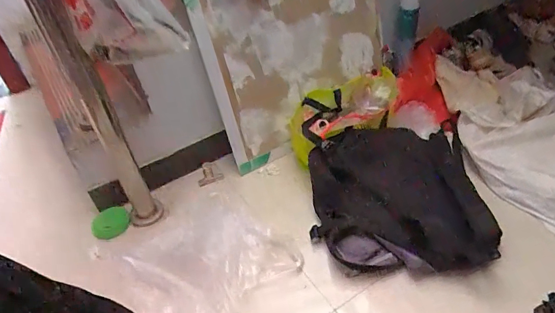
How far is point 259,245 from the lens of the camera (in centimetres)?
106.3

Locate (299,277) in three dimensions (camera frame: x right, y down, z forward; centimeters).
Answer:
(5.2, 28.9, 97.4)

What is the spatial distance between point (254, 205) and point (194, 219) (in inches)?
7.02

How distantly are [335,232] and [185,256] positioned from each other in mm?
396

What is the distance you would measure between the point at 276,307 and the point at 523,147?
81.0 cm

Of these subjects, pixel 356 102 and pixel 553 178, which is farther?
pixel 356 102

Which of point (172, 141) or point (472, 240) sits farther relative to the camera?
point (172, 141)

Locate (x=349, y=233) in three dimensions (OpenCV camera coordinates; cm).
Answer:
(18.2, 19.7, 103.9)

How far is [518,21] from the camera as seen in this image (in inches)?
58.59

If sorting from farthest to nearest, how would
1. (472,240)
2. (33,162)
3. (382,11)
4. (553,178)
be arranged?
(33,162) > (382,11) > (553,178) > (472,240)

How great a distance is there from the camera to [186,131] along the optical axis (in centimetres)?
128.8

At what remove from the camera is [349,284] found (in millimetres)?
977

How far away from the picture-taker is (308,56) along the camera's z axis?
140.0 centimetres

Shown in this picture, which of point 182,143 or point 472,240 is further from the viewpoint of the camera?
point 182,143

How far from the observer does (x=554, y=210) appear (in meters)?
1.04

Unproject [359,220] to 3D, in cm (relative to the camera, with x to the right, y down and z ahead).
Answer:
(21.0, 16.4, 104.6)

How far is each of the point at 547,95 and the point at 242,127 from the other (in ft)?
3.03

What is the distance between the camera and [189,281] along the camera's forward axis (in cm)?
102.4

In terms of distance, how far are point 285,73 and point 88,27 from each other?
2.390ft

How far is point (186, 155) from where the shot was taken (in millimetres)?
1336

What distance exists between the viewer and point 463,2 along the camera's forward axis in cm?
140.0

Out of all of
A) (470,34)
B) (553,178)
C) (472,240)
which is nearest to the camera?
(472,240)

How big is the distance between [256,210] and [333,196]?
238 mm
